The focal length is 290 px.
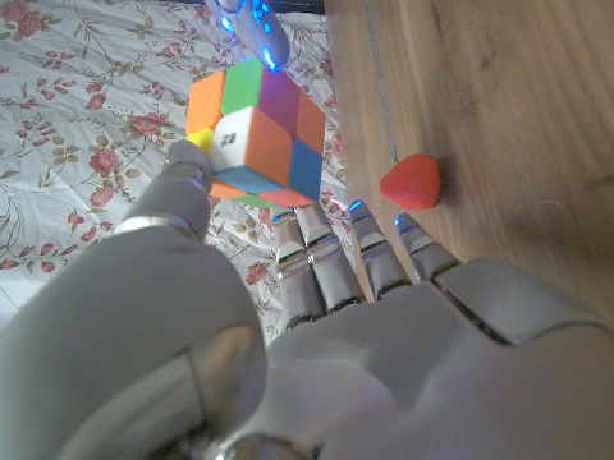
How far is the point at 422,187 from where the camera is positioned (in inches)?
8.01

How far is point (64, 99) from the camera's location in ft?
2.046

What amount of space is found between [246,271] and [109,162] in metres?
0.313

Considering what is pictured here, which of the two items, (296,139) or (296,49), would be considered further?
(296,49)

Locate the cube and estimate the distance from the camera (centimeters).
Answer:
(256,133), 12.0 centimeters

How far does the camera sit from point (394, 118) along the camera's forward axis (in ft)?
0.993

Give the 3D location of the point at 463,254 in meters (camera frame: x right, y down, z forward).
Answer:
(0.111, 0.016, 0.189)

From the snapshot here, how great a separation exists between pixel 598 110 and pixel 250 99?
0.137m

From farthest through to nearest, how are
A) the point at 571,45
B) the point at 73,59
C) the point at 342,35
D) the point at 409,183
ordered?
1. the point at 73,59
2. the point at 342,35
3. the point at 409,183
4. the point at 571,45

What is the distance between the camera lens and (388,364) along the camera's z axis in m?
0.059

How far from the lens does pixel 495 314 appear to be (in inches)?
2.38

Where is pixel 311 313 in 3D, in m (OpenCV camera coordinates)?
(0.002, 0.031, 0.114)

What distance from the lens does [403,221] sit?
16.4 cm

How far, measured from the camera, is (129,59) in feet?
2.188

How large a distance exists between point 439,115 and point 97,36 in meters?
0.780

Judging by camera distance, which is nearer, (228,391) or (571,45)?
(228,391)

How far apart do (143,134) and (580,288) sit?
2.236 ft

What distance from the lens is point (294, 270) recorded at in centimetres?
13.6
